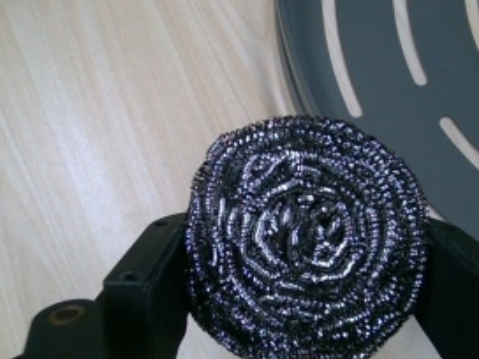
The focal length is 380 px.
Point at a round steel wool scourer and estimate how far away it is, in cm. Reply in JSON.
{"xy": [307, 219], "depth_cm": 6.7}
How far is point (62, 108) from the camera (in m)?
0.214
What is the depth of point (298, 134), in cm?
7.1
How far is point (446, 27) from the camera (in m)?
0.210
